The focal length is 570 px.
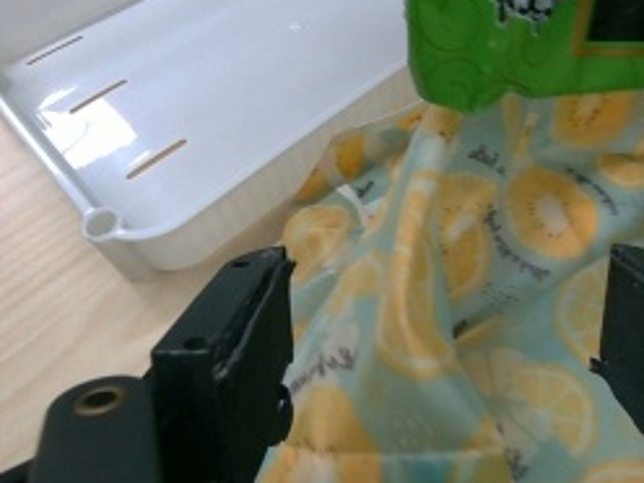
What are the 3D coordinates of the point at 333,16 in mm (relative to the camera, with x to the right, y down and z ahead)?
(8, -139, 351)

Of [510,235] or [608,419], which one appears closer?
[608,419]

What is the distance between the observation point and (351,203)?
0.851 feet

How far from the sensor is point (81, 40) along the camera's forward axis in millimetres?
366

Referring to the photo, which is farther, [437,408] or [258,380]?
[437,408]

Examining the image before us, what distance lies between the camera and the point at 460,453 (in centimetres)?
11.9

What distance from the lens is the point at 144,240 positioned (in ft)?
0.763

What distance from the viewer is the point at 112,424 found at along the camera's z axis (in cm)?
6.5

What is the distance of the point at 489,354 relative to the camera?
0.195 meters

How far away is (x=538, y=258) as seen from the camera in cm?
22.2

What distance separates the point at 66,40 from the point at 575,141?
0.303 m

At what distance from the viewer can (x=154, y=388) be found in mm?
73

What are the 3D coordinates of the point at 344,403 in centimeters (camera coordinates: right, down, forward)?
(0.6, 4.1, 14.3)

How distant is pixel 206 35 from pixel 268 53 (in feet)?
0.143

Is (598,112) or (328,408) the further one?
(598,112)

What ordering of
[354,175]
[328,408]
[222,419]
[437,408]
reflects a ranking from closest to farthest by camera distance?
[222,419] < [437,408] < [328,408] < [354,175]

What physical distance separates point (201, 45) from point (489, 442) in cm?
30.2

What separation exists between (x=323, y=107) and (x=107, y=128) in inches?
4.55

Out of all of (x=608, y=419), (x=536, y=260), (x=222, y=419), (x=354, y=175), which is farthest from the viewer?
(x=354, y=175)

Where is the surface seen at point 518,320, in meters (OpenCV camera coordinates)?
(0.071, 0.029, 0.197)

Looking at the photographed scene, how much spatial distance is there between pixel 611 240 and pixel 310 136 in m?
0.135

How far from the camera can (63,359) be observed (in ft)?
0.836

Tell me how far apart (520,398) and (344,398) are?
0.075 meters
